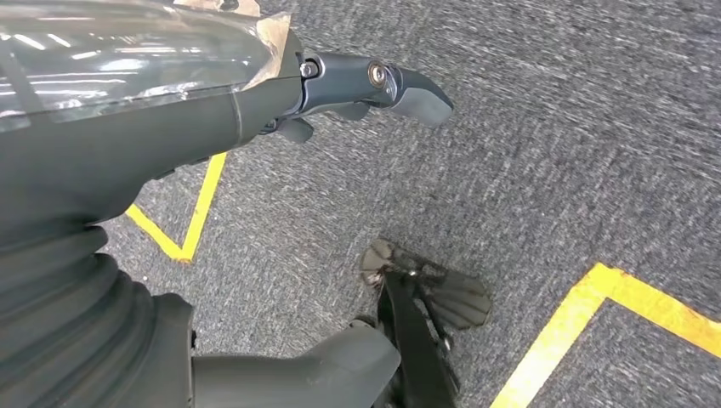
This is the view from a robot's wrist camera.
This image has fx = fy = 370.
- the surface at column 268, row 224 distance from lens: 11.1 inches
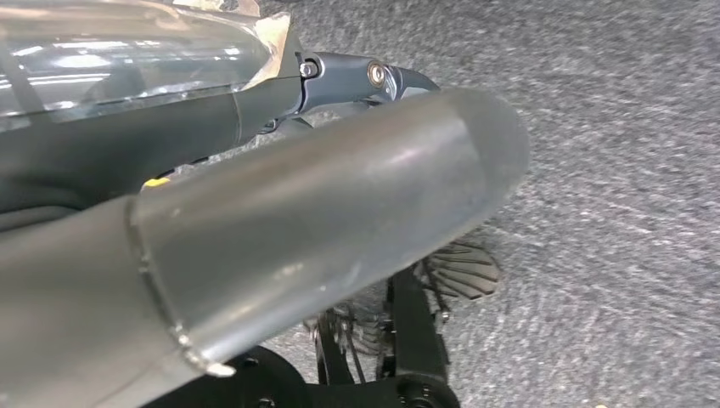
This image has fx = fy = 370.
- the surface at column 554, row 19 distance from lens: 7.2 inches
